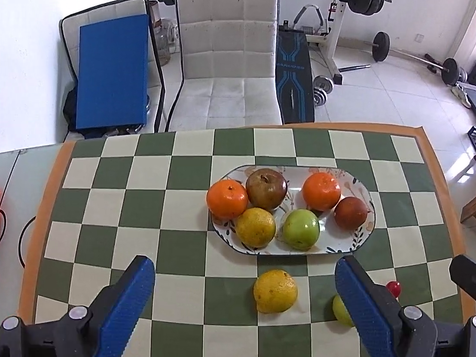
gripper aperture needed for the yellow citrus? -> 59 mm
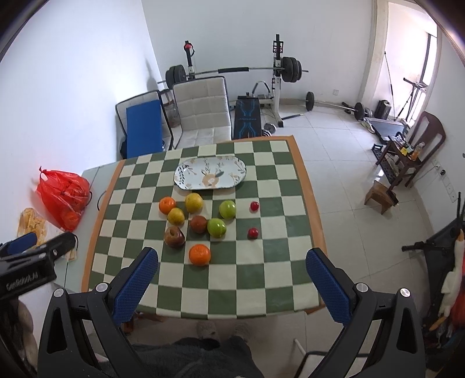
gripper aperture needed for the orange? -> 66 mm
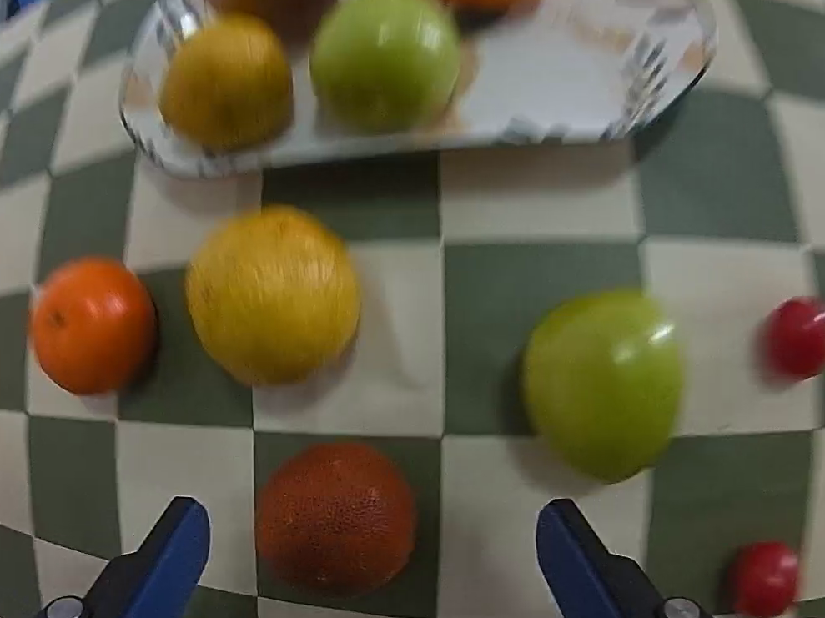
gripper aperture needed for the brown fruit at (334, 527)? -> 52 mm
